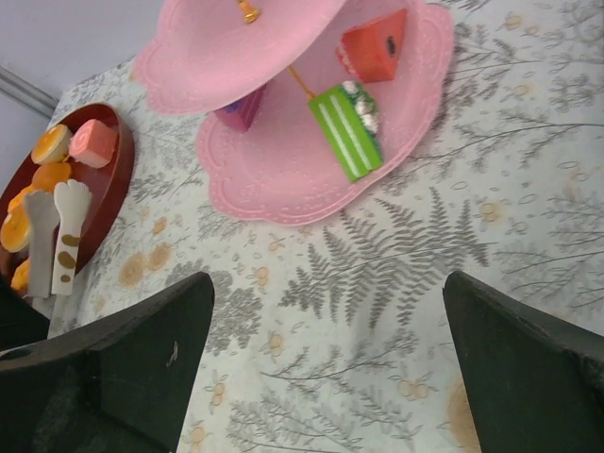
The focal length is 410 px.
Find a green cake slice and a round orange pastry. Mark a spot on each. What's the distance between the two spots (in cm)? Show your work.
Green cake slice: pixel (333, 106), depth ≈ 30.9 cm
Round orange pastry: pixel (50, 151), depth ≈ 58.1 cm
Difference across the image ≈ 40.6 cm
Depth difference = 58.1 - 30.9 = 27.2 cm
Total distance = √(difference across the image² + depth difference²) = √(40.6² + 27.2²) = 48.9 cm
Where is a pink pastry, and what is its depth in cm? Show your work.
Location: (92, 148)
Edges: (84, 164), (104, 124)
Apparent span = √((104 - 84)² + (164 - 124)²) = 45 px
Real span ≈ 5.8 cm
Distance = focal length · real span / apparent span = 410 · 5.8 / 45 = 52.8 cm
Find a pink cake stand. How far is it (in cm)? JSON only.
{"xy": [280, 183], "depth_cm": 36.5}
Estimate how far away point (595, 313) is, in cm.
21.4
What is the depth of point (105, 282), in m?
0.446
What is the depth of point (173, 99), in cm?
28.8
